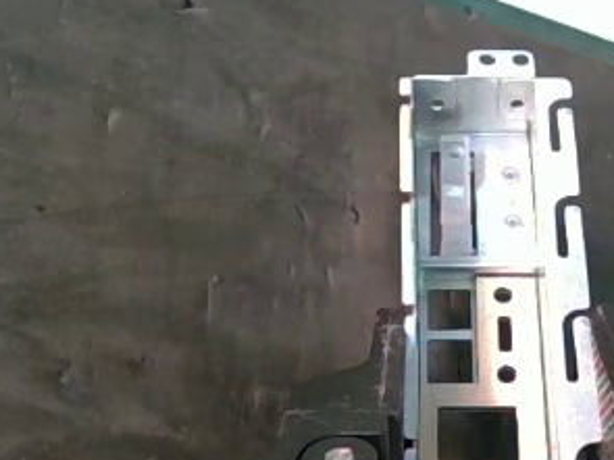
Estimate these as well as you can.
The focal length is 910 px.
[request] Give me the difference in range between the spot at (x=490, y=338) and the spot at (x=386, y=402), the first being farther.
[A] 5.0cm
[B] 3.5cm
[reply] B
[request] Tell me how far it is between the spot at (x=448, y=313) and the spot at (x=367, y=186).
[A] 3.5cm
[B] 7.3cm
[reply] A
[request] camera to the spot at (x=367, y=186) longer than camera to the spot at (x=438, y=431)?
[A] No
[B] Yes
[reply] B
[request] How far from the camera would you say the spot at (x=338, y=294) is?
[A] 32.4cm
[B] 17.8cm
[C] 59.0cm
[reply] B
[request] In the actual world, the spot at (x=338, y=294) is how far from the spot at (x=490, y=338)?
[A] 1.8cm
[B] 3.1cm
[reply] B
